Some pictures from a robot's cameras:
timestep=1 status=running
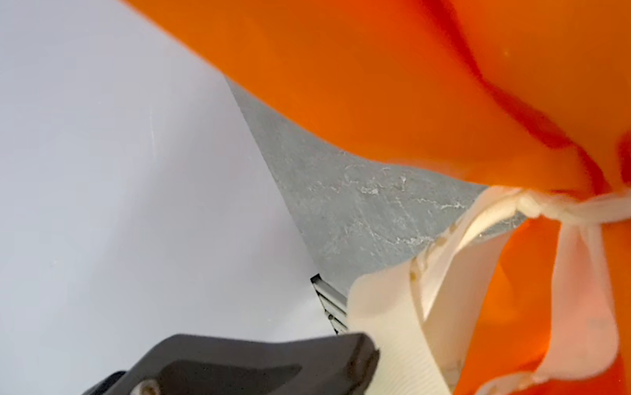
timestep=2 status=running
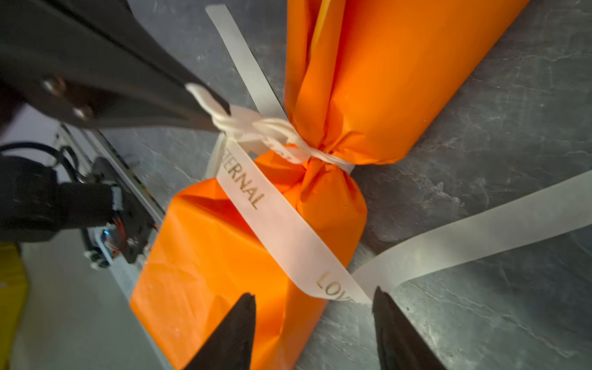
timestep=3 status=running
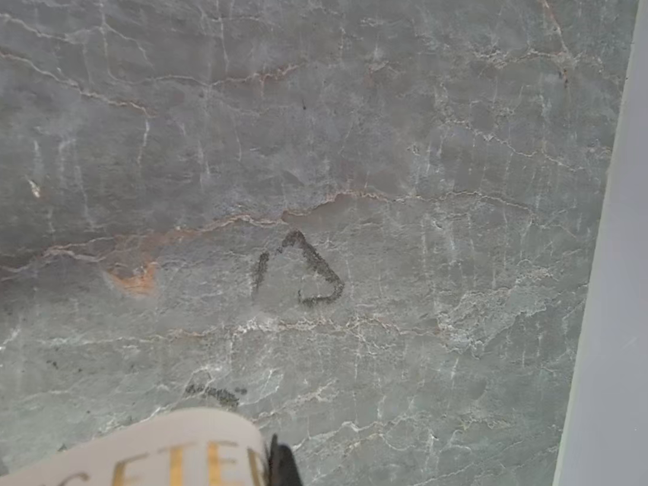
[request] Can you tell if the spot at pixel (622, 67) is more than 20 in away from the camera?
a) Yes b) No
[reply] b
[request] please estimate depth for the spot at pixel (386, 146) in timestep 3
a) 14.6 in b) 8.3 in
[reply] b
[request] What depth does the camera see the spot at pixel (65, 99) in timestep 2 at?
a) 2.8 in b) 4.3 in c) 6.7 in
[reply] b
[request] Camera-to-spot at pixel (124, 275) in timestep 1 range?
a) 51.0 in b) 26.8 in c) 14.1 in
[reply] b
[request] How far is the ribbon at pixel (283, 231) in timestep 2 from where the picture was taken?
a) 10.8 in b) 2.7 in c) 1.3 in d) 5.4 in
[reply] d
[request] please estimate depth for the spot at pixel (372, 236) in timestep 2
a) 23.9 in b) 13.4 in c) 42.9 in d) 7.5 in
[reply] d
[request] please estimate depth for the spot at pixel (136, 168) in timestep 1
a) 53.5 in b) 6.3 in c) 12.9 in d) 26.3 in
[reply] d
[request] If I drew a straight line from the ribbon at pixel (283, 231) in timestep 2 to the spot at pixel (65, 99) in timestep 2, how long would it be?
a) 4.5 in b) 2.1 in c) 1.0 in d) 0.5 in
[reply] a
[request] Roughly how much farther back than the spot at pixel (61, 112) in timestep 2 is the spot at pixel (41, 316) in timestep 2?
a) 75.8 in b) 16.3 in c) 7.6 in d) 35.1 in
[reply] b
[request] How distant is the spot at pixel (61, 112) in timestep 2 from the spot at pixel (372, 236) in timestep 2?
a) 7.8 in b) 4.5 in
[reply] a
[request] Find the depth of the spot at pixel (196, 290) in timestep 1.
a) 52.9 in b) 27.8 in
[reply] b
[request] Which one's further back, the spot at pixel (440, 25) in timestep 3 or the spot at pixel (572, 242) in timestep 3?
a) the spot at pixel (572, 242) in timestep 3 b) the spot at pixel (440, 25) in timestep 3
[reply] a
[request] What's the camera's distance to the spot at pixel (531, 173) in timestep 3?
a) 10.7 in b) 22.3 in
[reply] a
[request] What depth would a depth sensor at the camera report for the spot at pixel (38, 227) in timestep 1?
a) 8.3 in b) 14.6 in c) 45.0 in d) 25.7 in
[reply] d
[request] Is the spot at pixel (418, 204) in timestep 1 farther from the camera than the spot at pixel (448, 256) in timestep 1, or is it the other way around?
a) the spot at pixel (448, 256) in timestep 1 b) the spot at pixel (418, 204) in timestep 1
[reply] b
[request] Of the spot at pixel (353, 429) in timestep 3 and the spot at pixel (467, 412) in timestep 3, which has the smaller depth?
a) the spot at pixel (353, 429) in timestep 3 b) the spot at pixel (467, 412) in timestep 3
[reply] a
